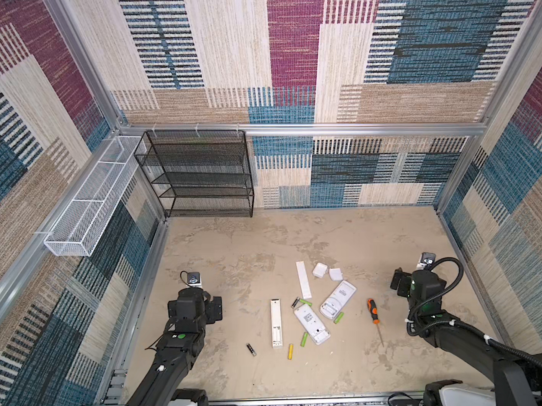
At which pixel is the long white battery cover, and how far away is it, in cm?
(301, 268), 105.2 cm
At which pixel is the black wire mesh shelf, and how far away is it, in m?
(189, 172), 1.122 m
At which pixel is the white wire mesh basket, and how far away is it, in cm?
(86, 213), 75.0 cm
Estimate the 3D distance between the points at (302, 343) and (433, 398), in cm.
36.3
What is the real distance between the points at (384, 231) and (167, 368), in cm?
92.4
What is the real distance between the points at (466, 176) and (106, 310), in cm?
132.9
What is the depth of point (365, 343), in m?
0.879
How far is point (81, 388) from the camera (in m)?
0.776
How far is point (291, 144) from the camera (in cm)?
105.0
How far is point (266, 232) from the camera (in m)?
1.165
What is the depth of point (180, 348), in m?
0.585
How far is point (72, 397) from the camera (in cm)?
74.3
